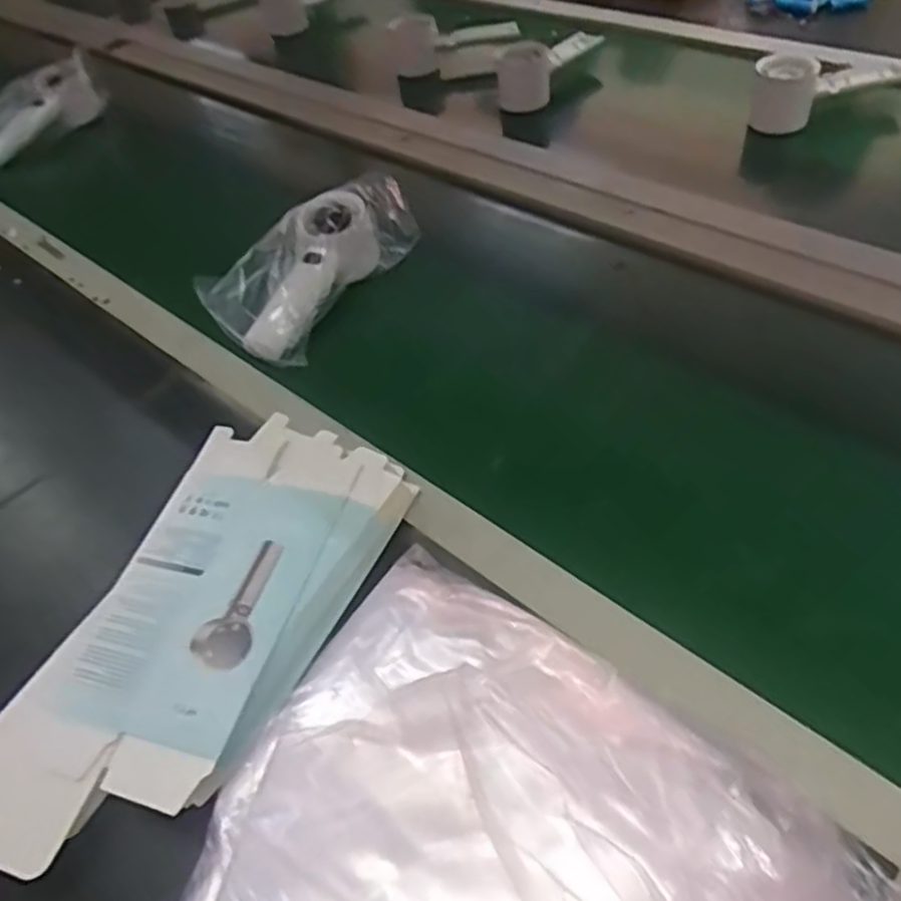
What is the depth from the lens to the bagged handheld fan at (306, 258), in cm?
63.9
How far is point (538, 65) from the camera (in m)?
0.86
